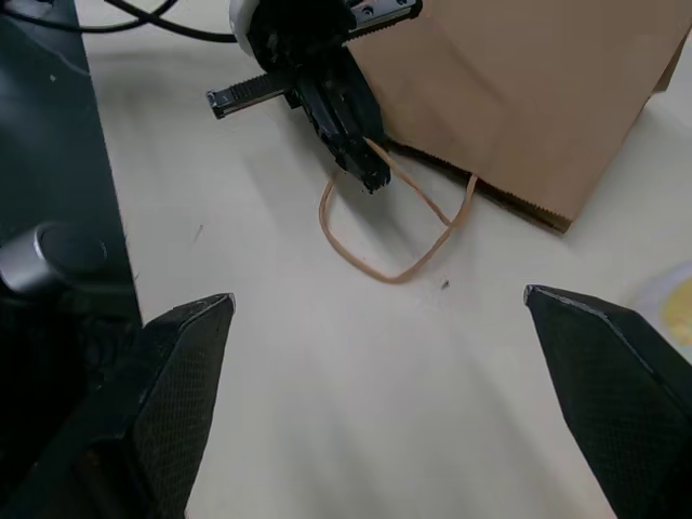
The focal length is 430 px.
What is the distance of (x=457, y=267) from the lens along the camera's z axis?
235mm

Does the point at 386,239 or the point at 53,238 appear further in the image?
the point at 53,238

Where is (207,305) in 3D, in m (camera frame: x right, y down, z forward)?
(-0.028, 0.010, 0.089)

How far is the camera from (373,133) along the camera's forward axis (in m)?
0.207

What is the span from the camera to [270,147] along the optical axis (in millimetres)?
275

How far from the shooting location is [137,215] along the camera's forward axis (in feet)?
0.835

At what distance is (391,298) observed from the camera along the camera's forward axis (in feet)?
0.746

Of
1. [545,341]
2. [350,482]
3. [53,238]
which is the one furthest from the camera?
[53,238]

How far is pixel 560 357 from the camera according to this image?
0.088 meters

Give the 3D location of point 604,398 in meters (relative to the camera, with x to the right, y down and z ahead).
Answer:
(0.045, 0.024, 0.073)

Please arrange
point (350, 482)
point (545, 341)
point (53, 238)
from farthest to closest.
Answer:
point (53, 238) → point (350, 482) → point (545, 341)

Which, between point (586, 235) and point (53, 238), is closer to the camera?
point (586, 235)

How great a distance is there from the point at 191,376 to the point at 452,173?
0.223 metres

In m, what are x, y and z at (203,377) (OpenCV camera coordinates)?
(-0.026, 0.023, 0.082)

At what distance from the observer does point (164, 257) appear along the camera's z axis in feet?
0.793

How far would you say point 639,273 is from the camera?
0.231 metres

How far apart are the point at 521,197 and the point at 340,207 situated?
0.350 feet

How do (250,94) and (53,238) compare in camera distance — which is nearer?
(250,94)

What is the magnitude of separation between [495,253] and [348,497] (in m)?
0.146

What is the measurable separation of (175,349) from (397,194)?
0.204m

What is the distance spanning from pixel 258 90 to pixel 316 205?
0.072 meters

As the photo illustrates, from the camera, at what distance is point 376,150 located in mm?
206
